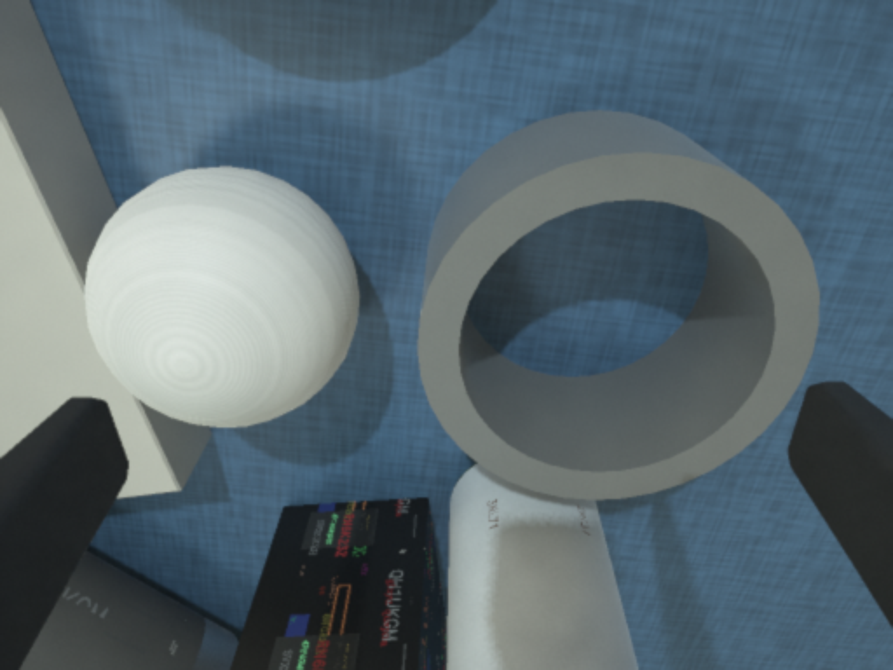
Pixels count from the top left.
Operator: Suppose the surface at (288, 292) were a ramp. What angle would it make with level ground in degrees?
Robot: 50°.
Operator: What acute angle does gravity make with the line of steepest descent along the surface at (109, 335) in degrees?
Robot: 55°.
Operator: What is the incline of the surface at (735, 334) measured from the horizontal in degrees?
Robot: 90°.
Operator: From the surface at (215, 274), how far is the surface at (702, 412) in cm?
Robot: 13.0 cm.
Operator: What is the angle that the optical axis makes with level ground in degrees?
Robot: 61°.
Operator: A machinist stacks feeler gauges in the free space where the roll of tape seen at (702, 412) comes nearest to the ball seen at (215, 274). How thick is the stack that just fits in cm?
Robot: 1.7 cm.
